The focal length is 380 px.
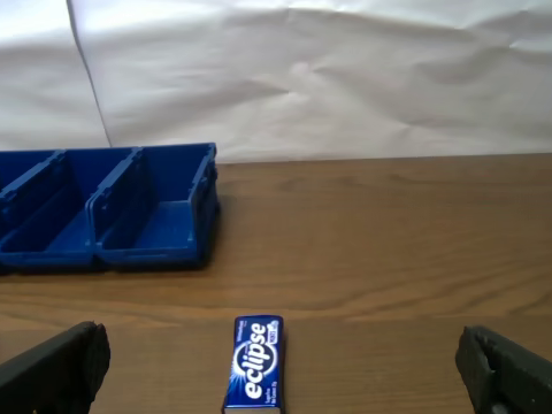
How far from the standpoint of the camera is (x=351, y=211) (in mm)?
469

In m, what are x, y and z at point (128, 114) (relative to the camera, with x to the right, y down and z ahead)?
(-0.215, -0.135, 0.555)

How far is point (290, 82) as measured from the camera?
519 mm

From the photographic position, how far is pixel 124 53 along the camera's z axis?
51.1 cm

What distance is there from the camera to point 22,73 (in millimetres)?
536

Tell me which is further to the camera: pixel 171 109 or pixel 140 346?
pixel 171 109

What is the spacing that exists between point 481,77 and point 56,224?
588 millimetres

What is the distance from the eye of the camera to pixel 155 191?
487 millimetres

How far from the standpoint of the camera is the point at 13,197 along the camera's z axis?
37.5cm

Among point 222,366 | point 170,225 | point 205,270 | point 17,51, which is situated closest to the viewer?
point 222,366

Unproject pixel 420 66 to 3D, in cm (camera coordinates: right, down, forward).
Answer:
(19.7, -19.2, 50.8)

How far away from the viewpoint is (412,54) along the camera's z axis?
50.0cm

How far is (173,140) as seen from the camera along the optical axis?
1.876 feet

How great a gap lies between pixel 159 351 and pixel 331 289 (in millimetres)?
157

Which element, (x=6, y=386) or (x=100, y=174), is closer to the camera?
(x=6, y=386)

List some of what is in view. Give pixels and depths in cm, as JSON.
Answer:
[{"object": "white sheet", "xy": [382, 79], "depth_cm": 51.5}, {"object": "wooden table", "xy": [439, 270], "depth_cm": 36.0}]

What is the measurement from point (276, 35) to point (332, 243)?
0.918 ft

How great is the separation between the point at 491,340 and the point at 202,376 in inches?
9.36
